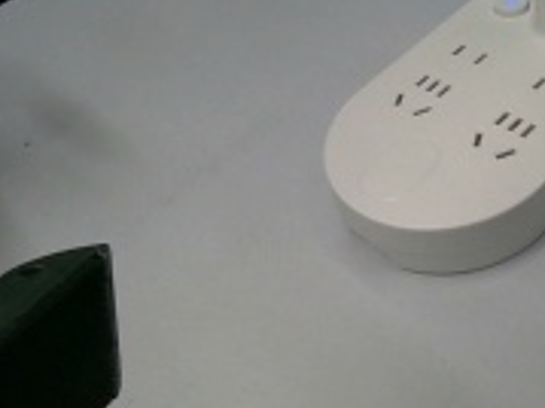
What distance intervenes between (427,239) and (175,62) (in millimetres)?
235

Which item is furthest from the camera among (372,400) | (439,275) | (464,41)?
(464,41)

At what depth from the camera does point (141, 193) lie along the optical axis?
34.8 cm

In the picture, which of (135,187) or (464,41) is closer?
(464,41)

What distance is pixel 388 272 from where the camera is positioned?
0.264m

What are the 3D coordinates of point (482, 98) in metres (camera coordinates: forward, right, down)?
(0.263, 0.086, -0.043)

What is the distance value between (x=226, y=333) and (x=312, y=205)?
0.228 feet

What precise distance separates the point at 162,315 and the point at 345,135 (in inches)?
4.34

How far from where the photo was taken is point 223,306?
11.17 inches

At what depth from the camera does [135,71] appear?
42.5cm

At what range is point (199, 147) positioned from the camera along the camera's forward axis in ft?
1.168

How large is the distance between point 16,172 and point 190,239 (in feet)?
0.457

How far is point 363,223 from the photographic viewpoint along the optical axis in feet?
0.830

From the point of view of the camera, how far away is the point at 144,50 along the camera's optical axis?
0.437 m

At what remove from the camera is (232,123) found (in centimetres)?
35.8

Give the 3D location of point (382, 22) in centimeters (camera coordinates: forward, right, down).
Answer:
(37.1, 6.3, -10.2)

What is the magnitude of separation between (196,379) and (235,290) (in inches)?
1.61

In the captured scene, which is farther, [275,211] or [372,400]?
[275,211]

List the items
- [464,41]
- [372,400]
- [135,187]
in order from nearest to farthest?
[372,400]
[464,41]
[135,187]

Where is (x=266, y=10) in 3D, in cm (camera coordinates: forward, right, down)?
(41.9, -0.3, -12.0)

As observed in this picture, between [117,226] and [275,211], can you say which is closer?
[275,211]

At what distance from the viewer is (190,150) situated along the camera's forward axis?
35.7 centimetres

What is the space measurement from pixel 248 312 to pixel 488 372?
10.2cm
